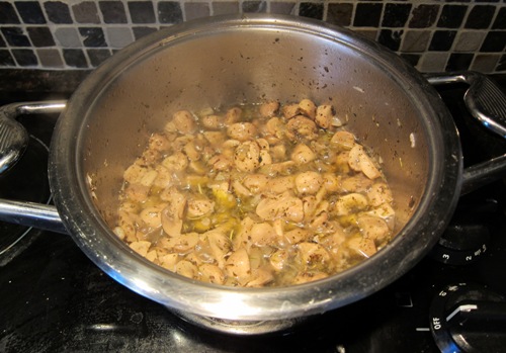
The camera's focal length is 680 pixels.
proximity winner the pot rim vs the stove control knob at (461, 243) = The pot rim
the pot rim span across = 25.4 cm
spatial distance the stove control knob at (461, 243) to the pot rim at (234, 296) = 20.0 cm
